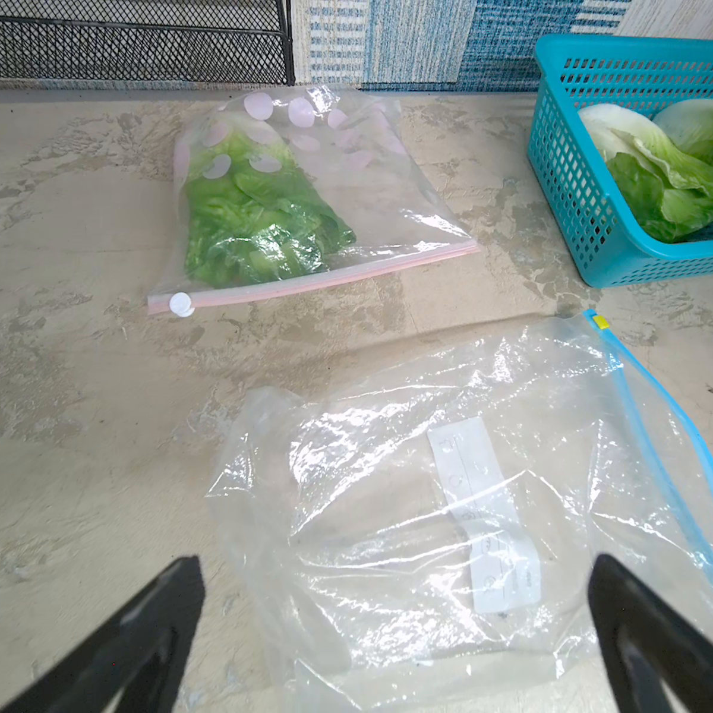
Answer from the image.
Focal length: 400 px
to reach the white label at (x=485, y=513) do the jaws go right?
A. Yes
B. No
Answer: A
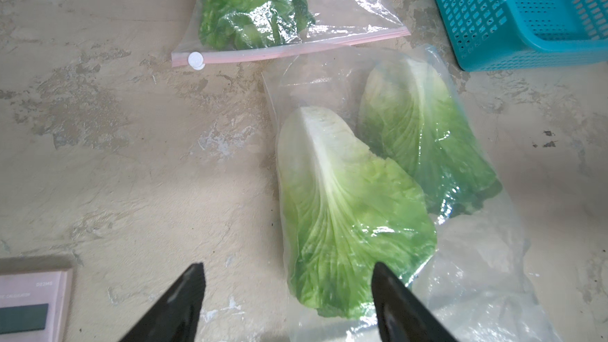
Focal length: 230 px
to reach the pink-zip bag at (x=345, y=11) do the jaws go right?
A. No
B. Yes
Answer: B
